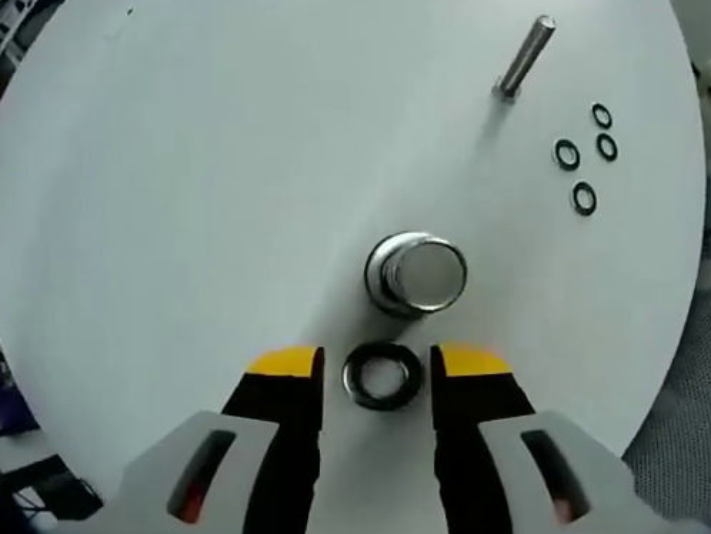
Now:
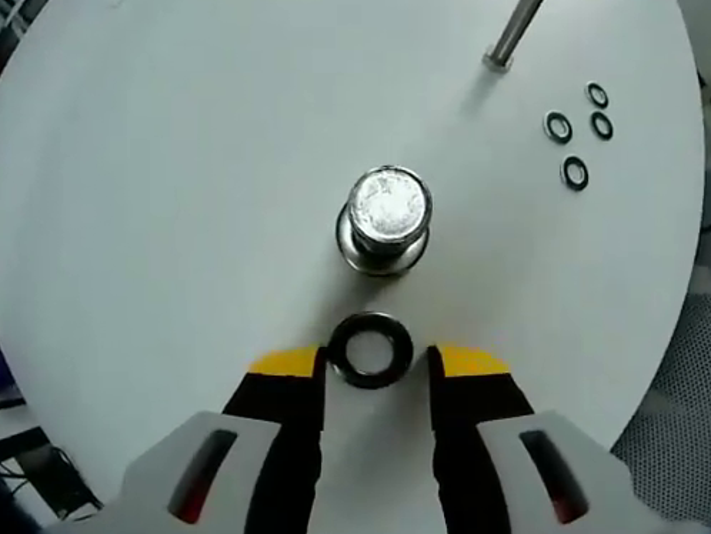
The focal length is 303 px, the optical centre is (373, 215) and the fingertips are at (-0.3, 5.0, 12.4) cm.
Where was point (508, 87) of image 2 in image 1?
[517, 117]
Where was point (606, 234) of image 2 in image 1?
[613, 254]
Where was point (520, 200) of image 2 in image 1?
[532, 229]
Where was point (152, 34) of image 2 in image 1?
[151, 65]
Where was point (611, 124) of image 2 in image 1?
[616, 145]
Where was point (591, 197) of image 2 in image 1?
[599, 220]
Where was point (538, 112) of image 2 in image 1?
[547, 140]
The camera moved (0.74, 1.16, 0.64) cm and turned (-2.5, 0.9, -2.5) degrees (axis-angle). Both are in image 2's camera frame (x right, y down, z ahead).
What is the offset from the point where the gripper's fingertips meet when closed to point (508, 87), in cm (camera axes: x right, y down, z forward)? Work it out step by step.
Same point in image 1: (517, 117)
Lens distortion: too large to triangulate
Estimated depth ≈ 14.5 cm
Right of the camera ≈ 7.5 cm
Down from the camera ≈ -7.1 cm
From the fingertips = (right, down, depth) - fingertips = (7.5, -7.1, 14.5) - (-0.3, 5.0, 12.4) = (7.8, -12.1, 2.1) cm
Is that point where the fingertips would close? no
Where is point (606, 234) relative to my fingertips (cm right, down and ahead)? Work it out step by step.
Same point in image 1: (613, 254)
Lens distortion: too large to triangulate
Estimated depth ≈ 13.2 cm
Right of the camera ≈ 13.0 cm
Down from the camera ≈ 1.1 cm
From the fingertips = (right, down, depth) - fingertips = (13.0, 1.1, 13.2) - (-0.3, 5.0, 12.4) = (13.3, -3.9, 0.8) cm
Is that point where the fingertips would close? no
